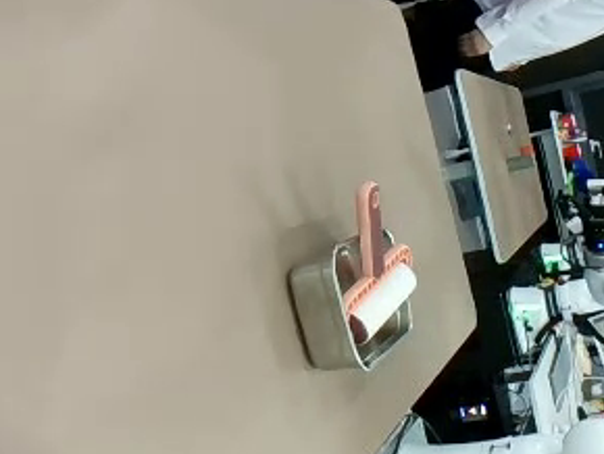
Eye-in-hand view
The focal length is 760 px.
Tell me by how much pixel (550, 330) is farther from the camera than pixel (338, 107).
131.9 cm
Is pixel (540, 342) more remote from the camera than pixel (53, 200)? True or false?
True
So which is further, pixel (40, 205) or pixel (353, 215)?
Pixel (353, 215)
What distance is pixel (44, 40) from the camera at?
49.5 cm
